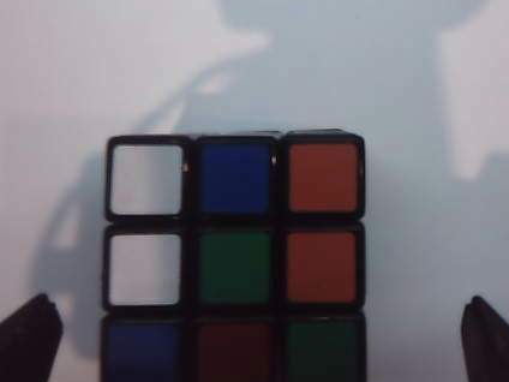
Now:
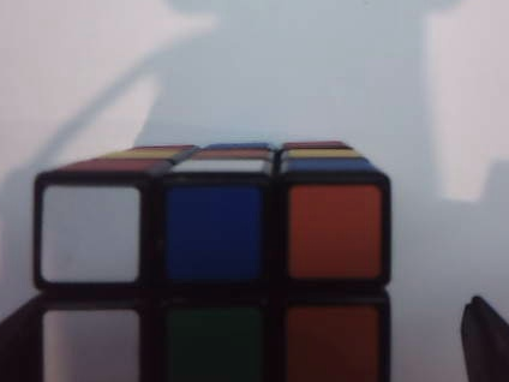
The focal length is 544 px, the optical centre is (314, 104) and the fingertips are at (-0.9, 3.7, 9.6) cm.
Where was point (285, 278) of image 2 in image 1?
[286, 210]
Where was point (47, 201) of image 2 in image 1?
[116, 155]
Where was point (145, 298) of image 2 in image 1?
[185, 226]
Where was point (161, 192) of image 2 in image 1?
[196, 150]
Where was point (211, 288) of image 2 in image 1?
[232, 219]
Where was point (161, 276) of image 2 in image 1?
[196, 210]
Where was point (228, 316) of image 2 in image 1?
[245, 239]
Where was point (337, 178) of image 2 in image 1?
[325, 139]
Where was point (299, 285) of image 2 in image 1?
[296, 219]
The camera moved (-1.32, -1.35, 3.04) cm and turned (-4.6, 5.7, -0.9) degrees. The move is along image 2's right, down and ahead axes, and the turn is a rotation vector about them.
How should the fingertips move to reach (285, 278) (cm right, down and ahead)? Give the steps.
Match in image 1: (286, 210)
Lens distortion: small
With the camera's turn undone = (286, 210) rotated by (4.6, -5.7, 0.9) degrees = (231, 165)
Parallax in y = 165 - 278 = -113 px
Pixels from centre = 165 - 104 = 61 px
Depth = (focal length * move down - pixels from centre * move ahead) / parallax = (544 * (-1.35) - 61 * 3.04) / (-113) = (-734.4 - 185.44) / (-113) = -919.84 / (-113) = 8.1 cm
Right of the camera = (x - centre x) * depth / focal length = (285 - 314) * 8.1 / 544 = -0.4 cm
Down from the camera = (y - centre y) * depth / focal length = (278 - 104) * 8.1 / 544 = 2.6 cm
From the fingertips = (right, down, depth) - fingertips = (-0.4, 2.6, 8.1) - (-0.9, 3.7, 9.6) = (0.5, -1.1, -1.5) cm
Would closing now pinch that exact spot? maybe
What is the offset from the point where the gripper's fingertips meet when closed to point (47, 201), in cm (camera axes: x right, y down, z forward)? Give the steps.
Match in image 1: (116, 155)
Lens distortion: small
With the camera's turn undone = (116, 155) rotated by (4.6, -5.7, 0.9) degrees = (53, 109)
Parallax in y = 109 - 201 = -92 px
Pixels from centre = 109 - 104 = 5 px
Depth = (focal length * move down - pixels from centre * move ahead) / parallax = (544 * (-1.35) - 5 * 3.04) / (-92) = (-734.4 - 15.2) / (-92) = -749.6 / (-92) = 8.1 cm
Right of the camera = (x - centre x) * depth / focal length = (47 - 314) * 8.1 / 544 = -4.0 cm
Down from the camera = (y - centre y) * depth / focal length = (201 - 104) * 8.1 / 544 = 1.4 cm
From the fingertips = (right, down, depth) - fingertips = (-4.0, 1.4, 8.1) - (-0.9, 3.7, 9.6) = (-3.1, -2.3, -1.5) cm
Would closing now pinch that exact spot? no
